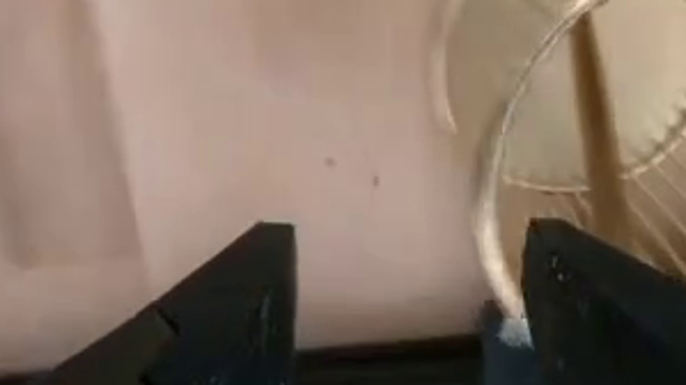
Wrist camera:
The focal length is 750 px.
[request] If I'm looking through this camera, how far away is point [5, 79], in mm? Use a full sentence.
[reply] The depth at point [5, 79] is 220 mm.
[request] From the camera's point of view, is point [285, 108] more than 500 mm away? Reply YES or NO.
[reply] NO.
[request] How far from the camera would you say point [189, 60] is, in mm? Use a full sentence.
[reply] The camera's distance to point [189, 60] comes out to 216 mm.
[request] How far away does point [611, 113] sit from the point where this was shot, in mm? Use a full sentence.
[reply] The distance from the camera to point [611, 113] is 217 mm.
